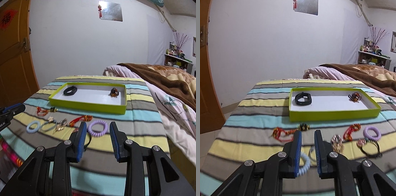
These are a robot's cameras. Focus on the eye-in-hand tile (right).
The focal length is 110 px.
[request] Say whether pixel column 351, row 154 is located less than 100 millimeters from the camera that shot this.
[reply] No
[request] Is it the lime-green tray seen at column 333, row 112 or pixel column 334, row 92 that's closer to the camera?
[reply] The lime-green tray seen at column 333, row 112
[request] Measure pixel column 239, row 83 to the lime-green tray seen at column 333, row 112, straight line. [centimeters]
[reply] 126.5 centimeters
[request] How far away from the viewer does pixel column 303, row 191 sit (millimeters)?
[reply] 124 millimeters
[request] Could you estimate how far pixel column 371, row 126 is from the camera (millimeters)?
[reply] 242 millimeters
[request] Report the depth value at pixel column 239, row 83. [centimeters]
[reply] 121.3 centimeters
